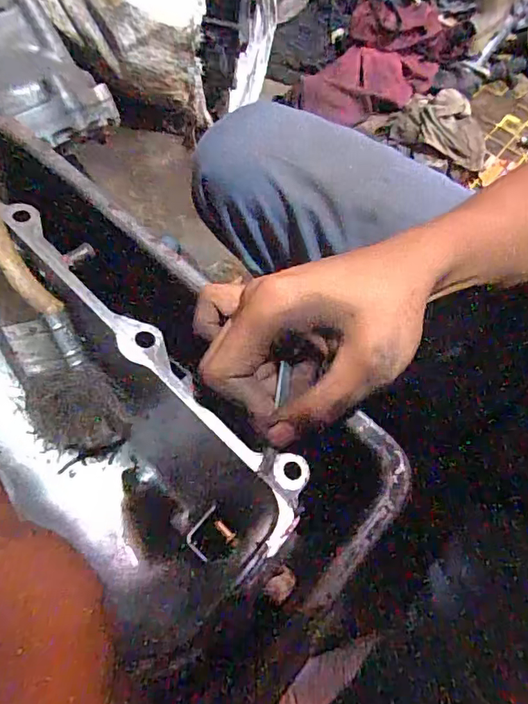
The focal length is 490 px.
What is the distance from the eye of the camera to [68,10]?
77.9cm

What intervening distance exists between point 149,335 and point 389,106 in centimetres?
97.0

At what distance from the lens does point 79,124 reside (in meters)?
0.565

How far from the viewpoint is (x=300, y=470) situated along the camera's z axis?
0.251 m

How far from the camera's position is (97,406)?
12.02 inches

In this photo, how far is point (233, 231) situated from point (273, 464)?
0.731ft

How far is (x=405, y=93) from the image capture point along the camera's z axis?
1.004 meters

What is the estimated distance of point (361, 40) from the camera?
1008 millimetres

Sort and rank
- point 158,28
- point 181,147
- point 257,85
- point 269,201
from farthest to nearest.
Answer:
point 257,85, point 181,147, point 158,28, point 269,201

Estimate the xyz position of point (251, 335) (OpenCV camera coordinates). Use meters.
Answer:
(-0.005, -0.009, 0.222)

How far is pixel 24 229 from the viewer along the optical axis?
0.268 m

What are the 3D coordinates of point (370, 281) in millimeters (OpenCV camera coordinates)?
(53, -36, 238)

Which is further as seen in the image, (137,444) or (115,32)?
(115,32)

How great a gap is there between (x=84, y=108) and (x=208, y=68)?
0.360 m

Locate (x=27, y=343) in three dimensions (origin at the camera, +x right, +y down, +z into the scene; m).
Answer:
(-0.127, -0.007, 0.276)

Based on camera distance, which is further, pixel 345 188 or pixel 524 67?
pixel 524 67

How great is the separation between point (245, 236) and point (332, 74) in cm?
79.2

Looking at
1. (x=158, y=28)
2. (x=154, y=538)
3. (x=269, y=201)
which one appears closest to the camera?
(x=154, y=538)

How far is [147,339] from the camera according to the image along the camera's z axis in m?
0.259

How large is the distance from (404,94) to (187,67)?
1.559 ft

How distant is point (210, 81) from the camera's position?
857 mm

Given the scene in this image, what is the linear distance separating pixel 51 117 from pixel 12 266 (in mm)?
382

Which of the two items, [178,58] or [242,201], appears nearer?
[242,201]
